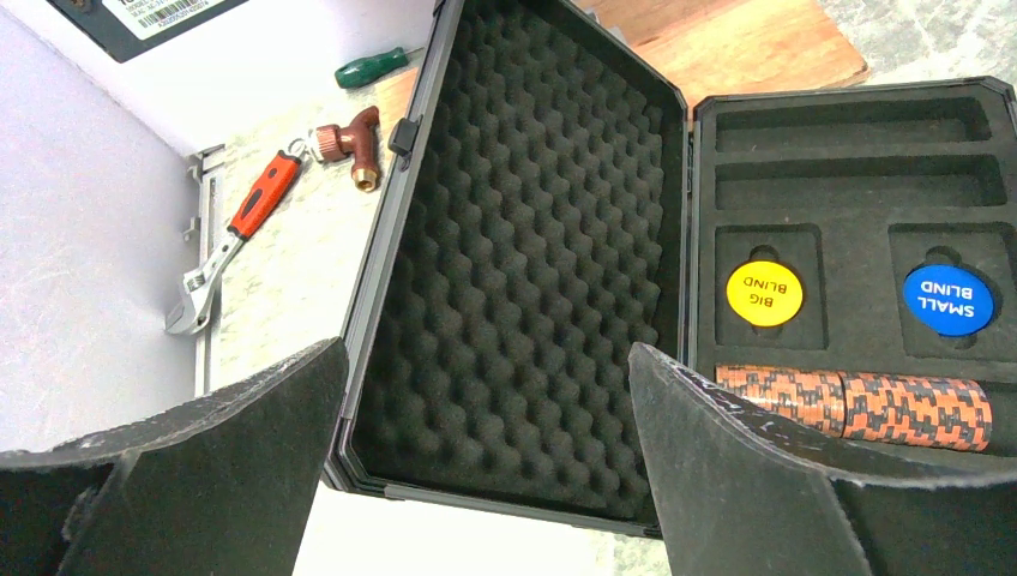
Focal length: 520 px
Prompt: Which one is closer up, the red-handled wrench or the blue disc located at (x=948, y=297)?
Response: The blue disc.

